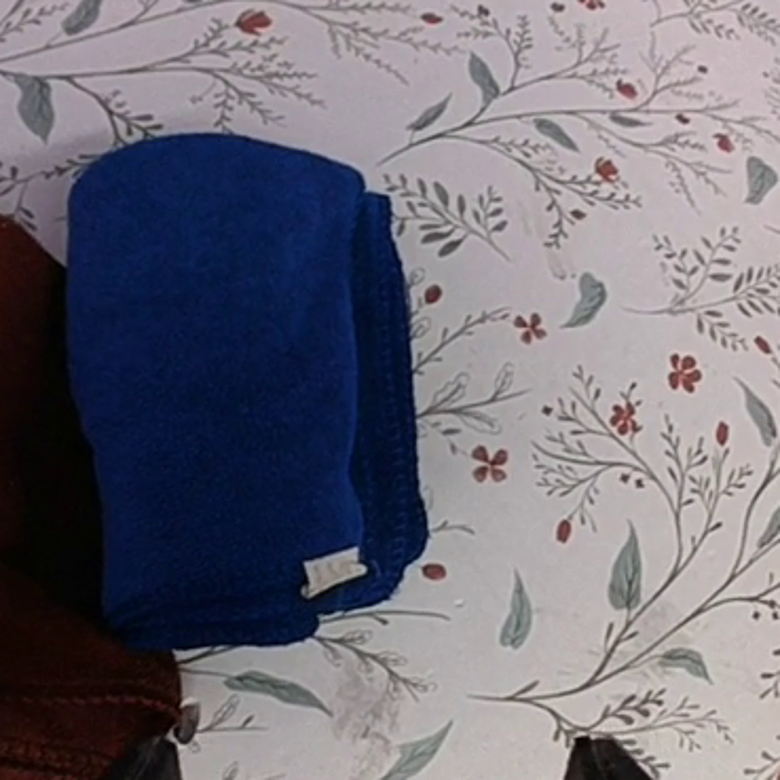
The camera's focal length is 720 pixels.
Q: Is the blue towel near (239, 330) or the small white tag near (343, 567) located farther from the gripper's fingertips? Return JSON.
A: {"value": "blue towel"}
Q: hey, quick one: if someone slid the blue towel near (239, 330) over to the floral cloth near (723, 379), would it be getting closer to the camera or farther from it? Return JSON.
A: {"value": "farther"}
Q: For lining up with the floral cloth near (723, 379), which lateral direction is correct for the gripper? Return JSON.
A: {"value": "right"}
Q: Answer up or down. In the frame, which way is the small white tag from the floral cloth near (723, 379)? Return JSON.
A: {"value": "down"}
